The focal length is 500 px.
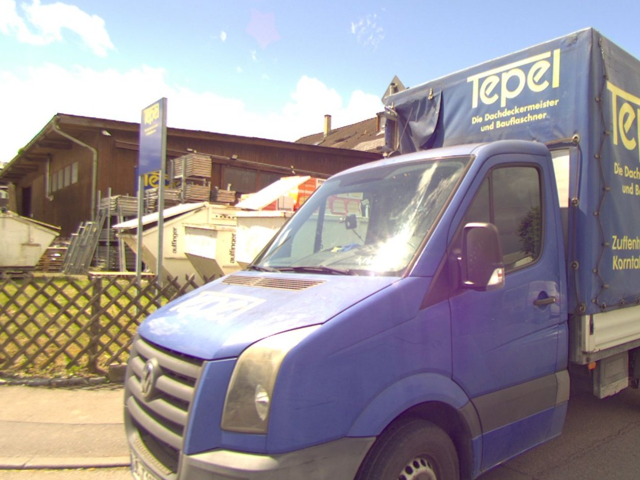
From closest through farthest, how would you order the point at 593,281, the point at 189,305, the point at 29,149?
the point at 189,305, the point at 593,281, the point at 29,149

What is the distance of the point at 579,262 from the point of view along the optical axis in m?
3.27

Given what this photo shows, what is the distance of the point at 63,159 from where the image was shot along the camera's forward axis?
76.4 feet

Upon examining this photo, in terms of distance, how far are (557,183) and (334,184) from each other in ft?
5.30

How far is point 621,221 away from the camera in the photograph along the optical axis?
11.1 ft

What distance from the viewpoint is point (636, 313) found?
3618 mm

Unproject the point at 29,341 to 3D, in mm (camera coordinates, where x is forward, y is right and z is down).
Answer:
(6542, -3517, 1199)

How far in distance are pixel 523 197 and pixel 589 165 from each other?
47cm

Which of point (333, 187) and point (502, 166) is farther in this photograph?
point (333, 187)

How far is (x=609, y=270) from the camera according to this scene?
332cm

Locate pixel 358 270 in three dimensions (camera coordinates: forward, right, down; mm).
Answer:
(2634, 210, 155)

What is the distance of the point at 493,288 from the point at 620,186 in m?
1.57

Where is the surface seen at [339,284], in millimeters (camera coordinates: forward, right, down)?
(2458, 100, 210)

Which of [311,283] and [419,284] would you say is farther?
[311,283]

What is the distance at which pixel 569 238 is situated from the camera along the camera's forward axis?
3364 millimetres

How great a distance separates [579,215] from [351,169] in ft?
5.42

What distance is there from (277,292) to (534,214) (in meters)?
1.94

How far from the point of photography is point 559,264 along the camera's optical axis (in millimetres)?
3133

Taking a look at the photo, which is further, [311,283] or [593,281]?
[593,281]

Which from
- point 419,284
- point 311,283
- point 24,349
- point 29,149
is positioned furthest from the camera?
point 29,149

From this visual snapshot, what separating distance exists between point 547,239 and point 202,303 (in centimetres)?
217

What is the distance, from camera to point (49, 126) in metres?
19.1

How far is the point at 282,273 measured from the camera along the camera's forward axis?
2.91 m
